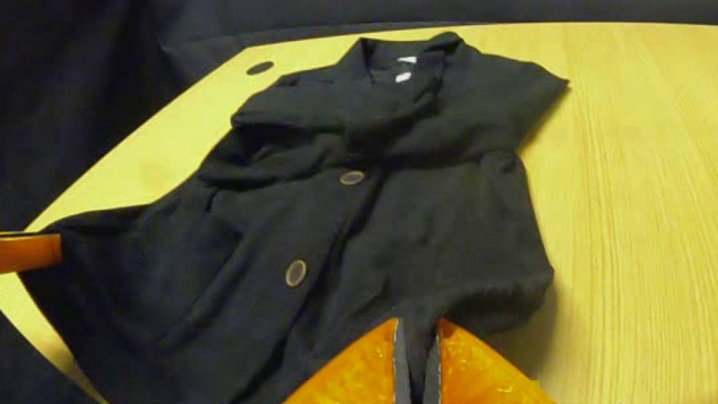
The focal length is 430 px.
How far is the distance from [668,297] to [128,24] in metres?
1.408

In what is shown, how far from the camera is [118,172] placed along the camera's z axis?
53.2cm

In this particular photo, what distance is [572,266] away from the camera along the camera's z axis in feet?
0.816

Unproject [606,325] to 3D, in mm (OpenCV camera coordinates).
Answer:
(136, 81, 207)

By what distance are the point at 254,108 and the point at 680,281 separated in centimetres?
40.1

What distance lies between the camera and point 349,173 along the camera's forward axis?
1.188 ft

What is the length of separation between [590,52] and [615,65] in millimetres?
58

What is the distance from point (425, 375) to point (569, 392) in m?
0.124

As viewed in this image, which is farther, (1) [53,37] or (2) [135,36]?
(2) [135,36]

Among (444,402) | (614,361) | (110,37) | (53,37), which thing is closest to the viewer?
(444,402)

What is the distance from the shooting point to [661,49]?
1.514 feet

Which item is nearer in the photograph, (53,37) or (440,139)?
(440,139)

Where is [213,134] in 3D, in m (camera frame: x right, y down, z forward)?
(-0.195, -0.100, 0.551)

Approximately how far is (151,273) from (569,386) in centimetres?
30.2

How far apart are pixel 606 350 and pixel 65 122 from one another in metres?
1.267

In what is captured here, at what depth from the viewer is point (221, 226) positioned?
0.352 meters

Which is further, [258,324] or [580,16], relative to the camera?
[580,16]

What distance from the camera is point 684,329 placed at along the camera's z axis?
183mm

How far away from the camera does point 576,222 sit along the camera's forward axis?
0.277 meters

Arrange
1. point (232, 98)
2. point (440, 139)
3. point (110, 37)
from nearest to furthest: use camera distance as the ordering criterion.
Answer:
point (440, 139)
point (232, 98)
point (110, 37)

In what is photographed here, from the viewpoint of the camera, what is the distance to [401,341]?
0.429 ft

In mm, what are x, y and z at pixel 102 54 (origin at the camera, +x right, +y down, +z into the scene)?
(-751, -458, 1025)

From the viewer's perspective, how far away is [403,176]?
353mm
